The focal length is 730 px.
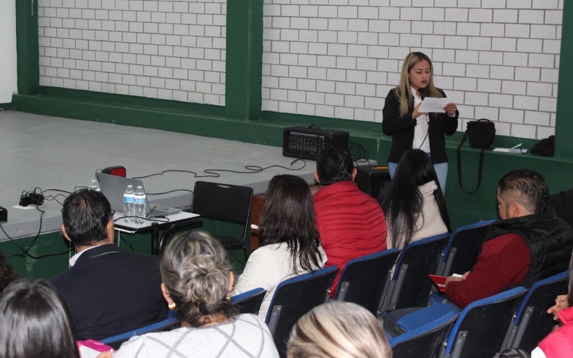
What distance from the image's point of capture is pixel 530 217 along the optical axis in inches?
129

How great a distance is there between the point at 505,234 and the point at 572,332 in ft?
3.81

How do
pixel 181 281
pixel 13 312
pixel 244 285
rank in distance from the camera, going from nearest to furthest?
1. pixel 13 312
2. pixel 181 281
3. pixel 244 285

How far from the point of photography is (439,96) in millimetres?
5677

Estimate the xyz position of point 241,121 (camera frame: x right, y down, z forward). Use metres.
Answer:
(-0.49, -0.63, 8.04)

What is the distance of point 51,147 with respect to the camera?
7443mm

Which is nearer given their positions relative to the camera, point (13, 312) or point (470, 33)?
point (13, 312)

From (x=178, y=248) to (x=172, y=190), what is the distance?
11.5 ft

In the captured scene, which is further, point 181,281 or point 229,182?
point 229,182

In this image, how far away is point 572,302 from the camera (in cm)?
238

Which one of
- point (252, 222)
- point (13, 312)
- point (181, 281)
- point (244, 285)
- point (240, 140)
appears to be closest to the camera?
point (13, 312)

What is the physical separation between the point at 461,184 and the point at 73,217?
4.28 m

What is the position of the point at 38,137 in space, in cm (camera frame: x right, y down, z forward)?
(-272, -45, 803)

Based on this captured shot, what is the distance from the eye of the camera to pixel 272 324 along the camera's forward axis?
3.00 metres

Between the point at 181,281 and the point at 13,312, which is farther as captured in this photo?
the point at 181,281

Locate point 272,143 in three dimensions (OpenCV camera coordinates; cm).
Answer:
(-15, -38, 781)

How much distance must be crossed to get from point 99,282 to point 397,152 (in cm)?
342

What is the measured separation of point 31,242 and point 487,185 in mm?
3791

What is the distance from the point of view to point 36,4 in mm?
10160

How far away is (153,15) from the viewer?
8998mm

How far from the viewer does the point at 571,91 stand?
5.87 meters

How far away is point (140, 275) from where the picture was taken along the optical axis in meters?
2.80

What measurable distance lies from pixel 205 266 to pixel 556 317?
52.9 inches
